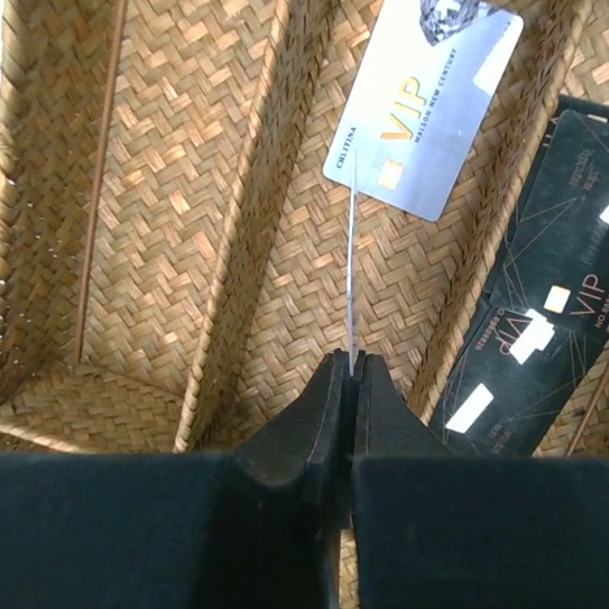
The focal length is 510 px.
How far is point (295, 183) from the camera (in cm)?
22.5
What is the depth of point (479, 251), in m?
0.178
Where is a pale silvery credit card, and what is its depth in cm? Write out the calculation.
Location: (441, 47)
Edge pixels: (359, 70), (480, 121)
Size in pixels = √((480 - 359)² + (121 - 70)²) = 131 px
Actual size ≈ 5.4 cm
Distance = focal length · actual size / size in pixels = 510 · 5.4 / 131 = 21.0 cm
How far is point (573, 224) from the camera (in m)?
0.215
